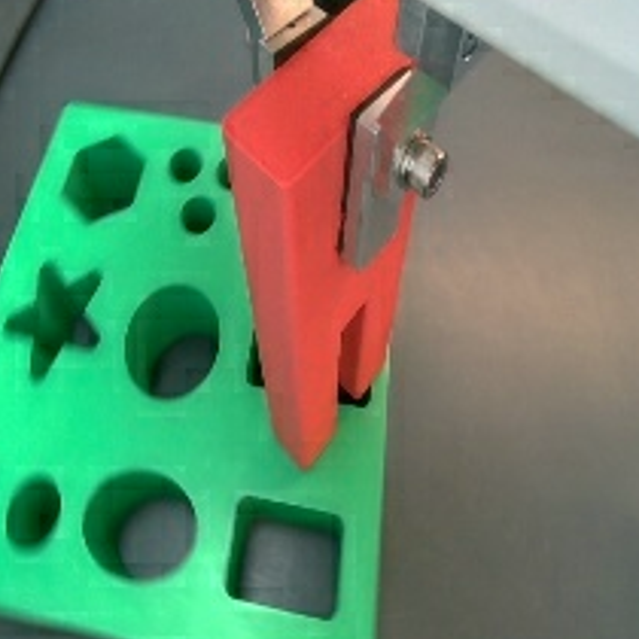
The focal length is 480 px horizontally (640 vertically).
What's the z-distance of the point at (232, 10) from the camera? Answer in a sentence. Seen from the camera, the point at (232, 10) lies at a depth of 424 millimetres.
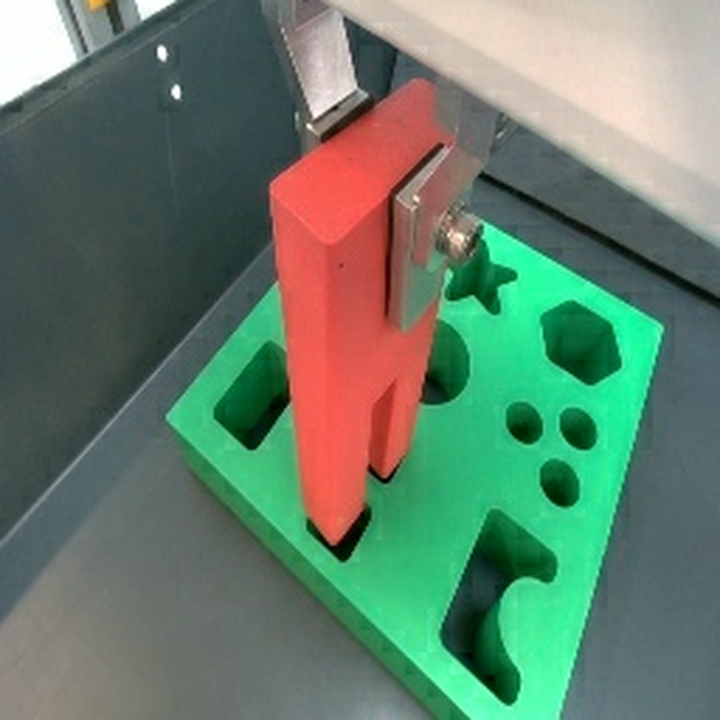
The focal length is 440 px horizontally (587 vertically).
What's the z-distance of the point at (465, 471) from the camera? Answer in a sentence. Seen from the camera, the point at (465, 471) lies at a depth of 243 millimetres.
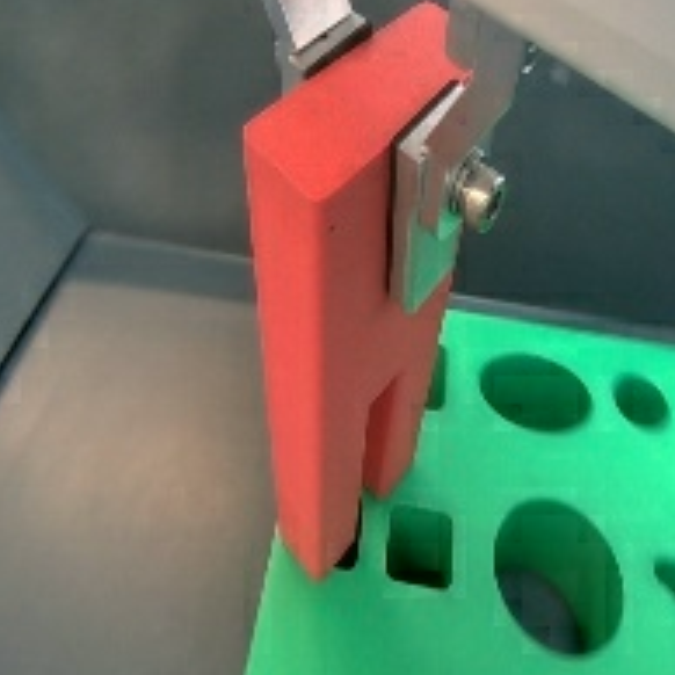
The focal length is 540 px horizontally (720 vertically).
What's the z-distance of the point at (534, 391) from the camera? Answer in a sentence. Seen from the camera, the point at (534, 391) lies at a depth of 297 millimetres.
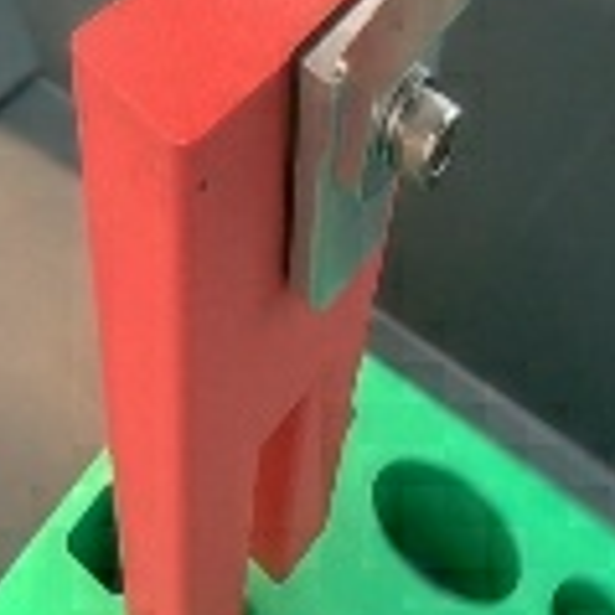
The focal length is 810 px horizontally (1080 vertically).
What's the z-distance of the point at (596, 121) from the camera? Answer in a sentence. Seen from the camera, the point at (596, 121) lies at a depth of 341 millimetres.
